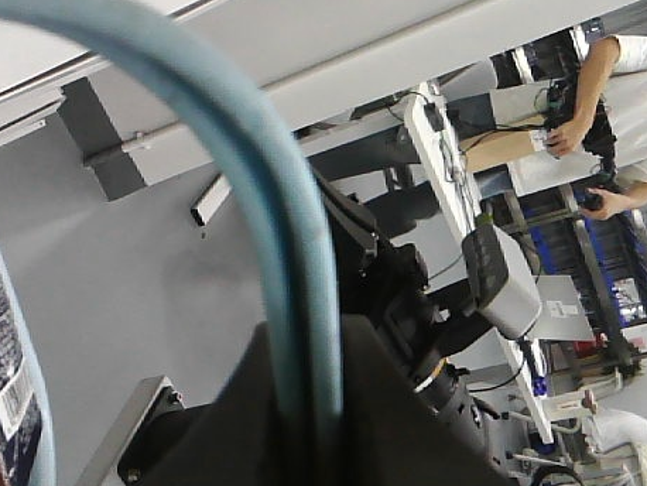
**Question:** depth from camera for the point at x=240, y=178
Roughly is fine.
**Answer:** Roughly 0.1 meters.

**Question:** Can you estimate how far the point at x=79, y=329 is from the point at x=360, y=342? Roughly is fine.
**Answer:** Roughly 1.5 meters.

**Question:** Please tell me the depth of the point at x=360, y=342 as seen from the camera. Roughly is fine.
**Answer:** Roughly 0.1 meters.

**Question:** Depth of the point at x=606, y=78 from the viewer? Roughly is fine.
**Answer:** Roughly 2.0 meters.

**Question:** How much is the distance from the point at x=240, y=178 to the point at x=481, y=45? Roughly is fine.
**Answer:** Roughly 1.3 meters.

**Question:** Which one is closer to the lens, the point at x=271, y=71 or the point at x=108, y=267, in this image?
**Answer:** The point at x=271, y=71.

**Question:** I want to know how far the point at x=79, y=329 is from the camera. Roughly is fine.
**Answer:** Roughly 1.5 meters.

**Question:** Looking at this photo, what's the depth of the point at x=481, y=45? Roughly is fine.
**Answer:** Roughly 1.3 meters.

